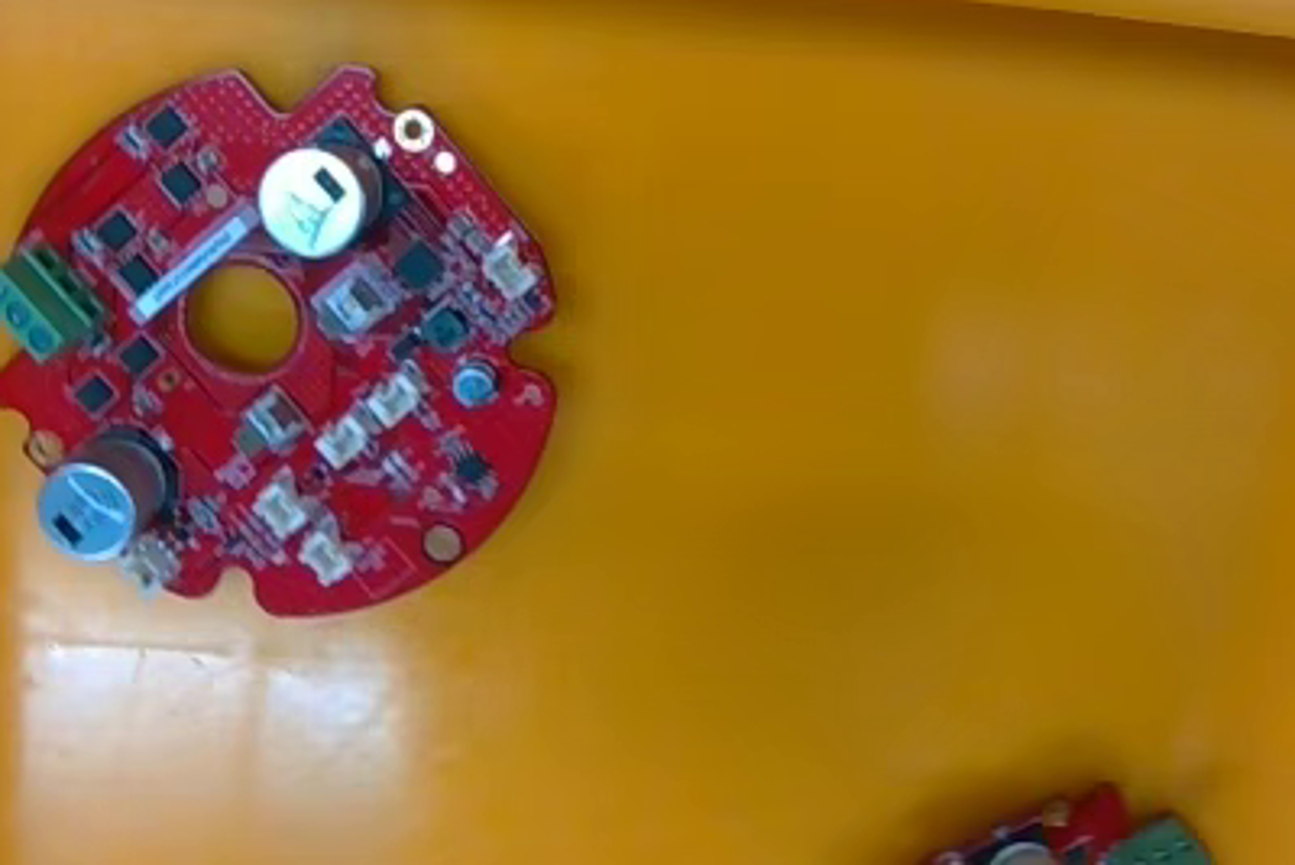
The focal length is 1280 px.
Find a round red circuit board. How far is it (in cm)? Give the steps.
Location: (399, 419)
Edges: (100, 131), (460, 556)
Size in pixels = √((460 − 100)² + (556 − 131)²) = 557 px
Actual size ≈ 9.2 cm
Distance from the camera = focal length × actual size / size in pixels = 1280 × 9.2 / 557 = 21.1 cm
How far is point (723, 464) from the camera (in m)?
0.233
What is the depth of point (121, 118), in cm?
20.2
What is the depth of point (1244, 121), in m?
0.214
